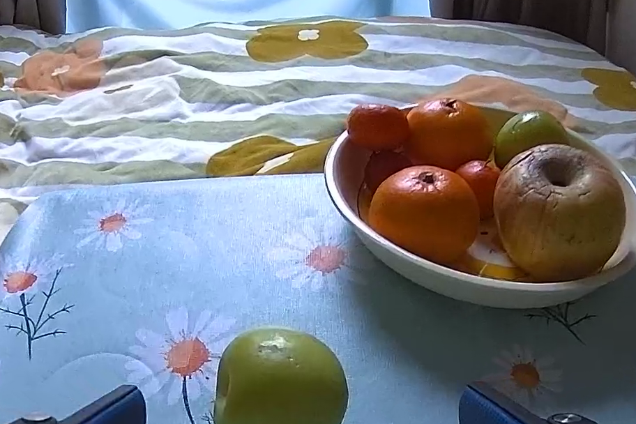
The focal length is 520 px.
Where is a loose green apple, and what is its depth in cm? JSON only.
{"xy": [281, 392], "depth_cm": 18.0}
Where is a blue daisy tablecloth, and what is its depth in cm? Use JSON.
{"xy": [145, 263], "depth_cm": 29.7}
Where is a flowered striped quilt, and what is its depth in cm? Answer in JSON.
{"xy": [103, 103], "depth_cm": 91.2}
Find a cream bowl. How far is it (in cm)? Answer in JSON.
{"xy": [634, 239], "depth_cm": 24.9}
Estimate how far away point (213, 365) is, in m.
0.241
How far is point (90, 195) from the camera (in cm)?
35.5
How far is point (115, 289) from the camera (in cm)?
28.2
